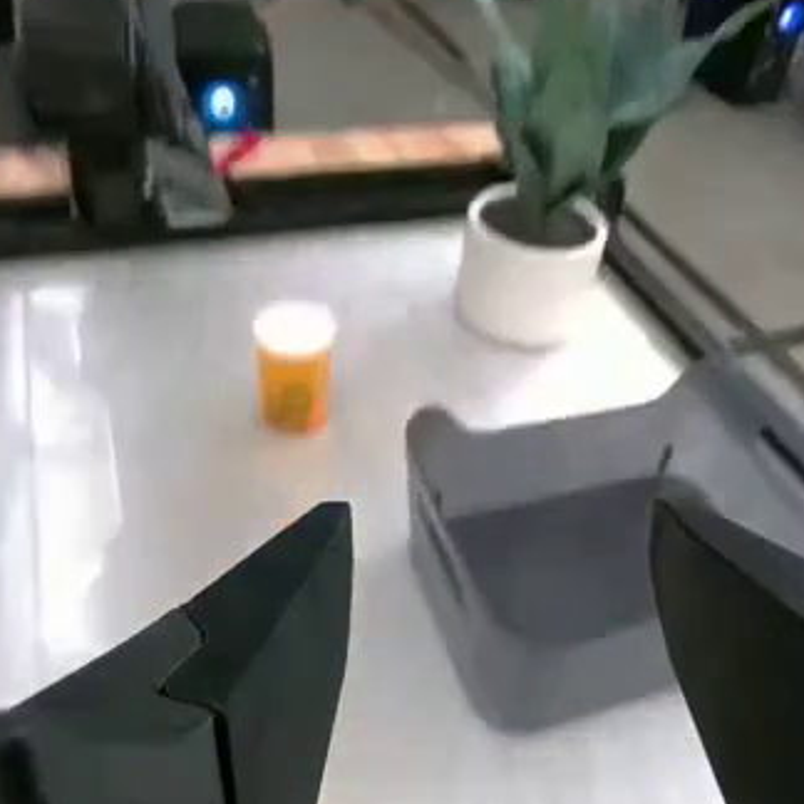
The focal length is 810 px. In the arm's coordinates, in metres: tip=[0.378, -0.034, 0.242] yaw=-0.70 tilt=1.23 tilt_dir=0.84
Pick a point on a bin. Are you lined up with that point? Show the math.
Bin: pixel (559, 571)
Where the gripper would land if lowered straight down: below the image
Offset right in the image ≈ 0.069 m
Offset up in the image ≈ 0.194 m
Image right, in the arm's axes = (cos(yaw), sin(yaw)) = (cos(-0.70), sin(-0.70)) = (0.765, -0.644)
Image up, in the arm's axes = (-sin(yaw), cos(yaw)) = (0.644, 0.765)
Move = offset right * image right + offset up * image up = 0.069 * (0.765, -0.644) + 0.194 * (0.644, 0.765) = (0.178, 0.104) m
New position = tip + move = (0.378, -0.034) + (0.178, 0.104) = (0.556, 0.070) m
Distance to move = sqrt(0.178^2 + 0.104^2) = 0.206 m
Lined up (within 0.02 m)? 0.206 >= 0.02, so no
